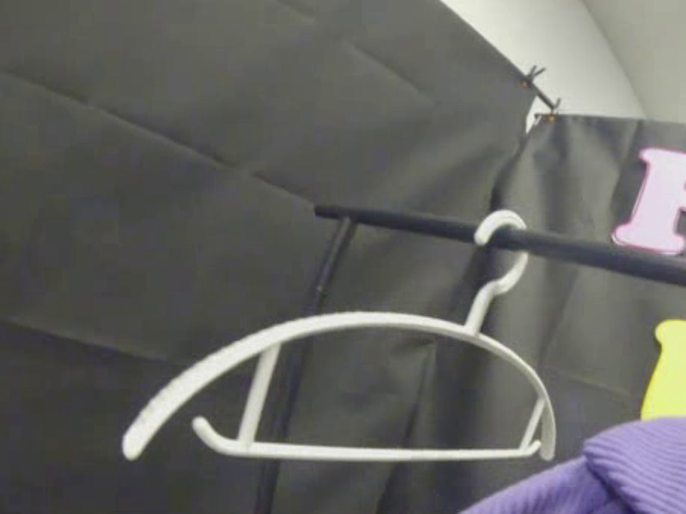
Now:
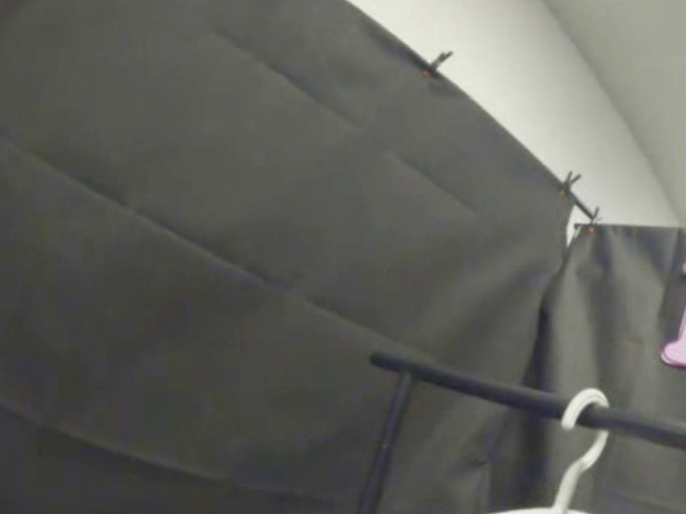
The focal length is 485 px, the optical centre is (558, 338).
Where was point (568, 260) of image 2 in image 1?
[525, 146]
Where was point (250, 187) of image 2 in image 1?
[207, 76]
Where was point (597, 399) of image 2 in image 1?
[512, 221]
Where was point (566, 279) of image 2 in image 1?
[522, 163]
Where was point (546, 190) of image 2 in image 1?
[508, 81]
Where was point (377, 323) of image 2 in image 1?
[327, 201]
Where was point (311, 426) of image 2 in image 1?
[257, 304]
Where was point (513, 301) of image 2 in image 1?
[466, 183]
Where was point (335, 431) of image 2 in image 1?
[281, 308]
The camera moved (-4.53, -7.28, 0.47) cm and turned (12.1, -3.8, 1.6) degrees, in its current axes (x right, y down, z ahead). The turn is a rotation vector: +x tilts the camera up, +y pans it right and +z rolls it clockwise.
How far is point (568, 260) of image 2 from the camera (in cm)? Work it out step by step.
In image 1: (525, 146)
Lens distortion: too large to triangulate
Depth by eye ≈ 130.2 cm
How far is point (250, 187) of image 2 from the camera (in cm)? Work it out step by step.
In image 1: (207, 76)
Lens distortion: too large to triangulate
Depth by eye ≈ 70.1 cm
